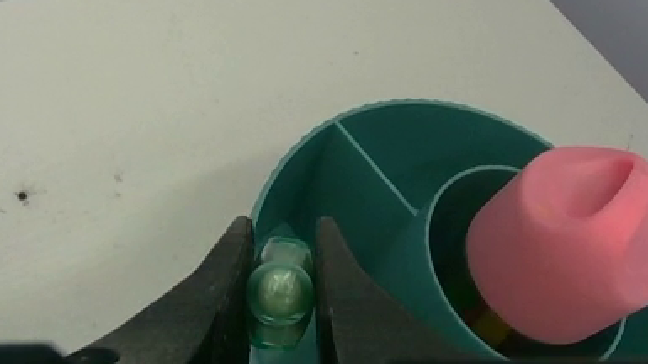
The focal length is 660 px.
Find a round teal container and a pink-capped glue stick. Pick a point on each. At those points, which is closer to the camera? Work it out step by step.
Round teal container: pixel (357, 181), depth ≈ 21.3 cm
Pink-capped glue stick: pixel (569, 248), depth ≈ 14.2 cm
Depths: 14.2 < 21.3
Answer: pink-capped glue stick
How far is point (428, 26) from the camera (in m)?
0.408
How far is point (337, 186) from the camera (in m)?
0.219
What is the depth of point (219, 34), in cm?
35.4
